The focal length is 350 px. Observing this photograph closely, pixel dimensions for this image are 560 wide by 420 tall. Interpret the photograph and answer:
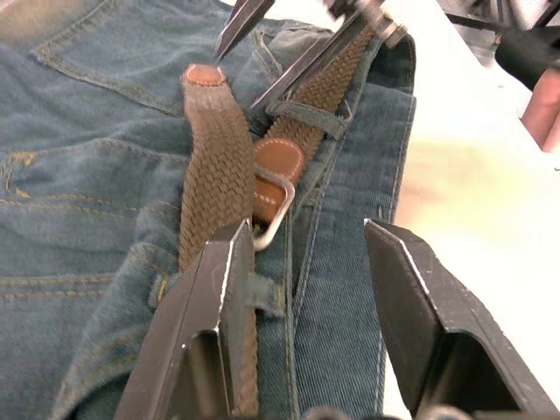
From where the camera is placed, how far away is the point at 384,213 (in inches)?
6.88

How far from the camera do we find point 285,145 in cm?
19.2

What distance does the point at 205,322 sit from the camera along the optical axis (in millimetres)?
60

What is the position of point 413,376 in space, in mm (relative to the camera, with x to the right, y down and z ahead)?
(26, 34, 67)

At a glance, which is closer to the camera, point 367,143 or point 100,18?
point 367,143

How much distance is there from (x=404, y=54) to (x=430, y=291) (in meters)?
0.222

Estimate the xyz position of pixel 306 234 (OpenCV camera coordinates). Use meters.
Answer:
(0.012, 0.013, 0.164)

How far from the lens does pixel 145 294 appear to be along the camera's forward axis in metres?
0.132

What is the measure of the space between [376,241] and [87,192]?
0.478ft

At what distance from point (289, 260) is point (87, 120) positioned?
0.160 metres

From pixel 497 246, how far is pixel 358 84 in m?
0.126

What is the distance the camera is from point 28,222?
0.162 metres

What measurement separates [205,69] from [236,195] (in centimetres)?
12.7

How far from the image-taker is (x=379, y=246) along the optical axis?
0.087 m

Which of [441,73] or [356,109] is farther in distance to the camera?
[441,73]

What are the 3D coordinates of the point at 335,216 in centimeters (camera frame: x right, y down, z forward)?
(2.7, 0.5, 17.2)

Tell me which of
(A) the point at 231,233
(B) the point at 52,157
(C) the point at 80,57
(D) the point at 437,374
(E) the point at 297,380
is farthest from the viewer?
(C) the point at 80,57

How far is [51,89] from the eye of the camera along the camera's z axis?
0.228m

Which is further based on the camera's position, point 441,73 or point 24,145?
point 441,73

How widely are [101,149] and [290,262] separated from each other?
11.6 centimetres

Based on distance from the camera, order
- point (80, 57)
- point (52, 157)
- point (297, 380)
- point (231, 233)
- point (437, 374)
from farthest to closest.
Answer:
point (80, 57) > point (52, 157) > point (297, 380) > point (231, 233) > point (437, 374)

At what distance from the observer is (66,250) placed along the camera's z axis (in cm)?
15.4

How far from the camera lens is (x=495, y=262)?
180mm
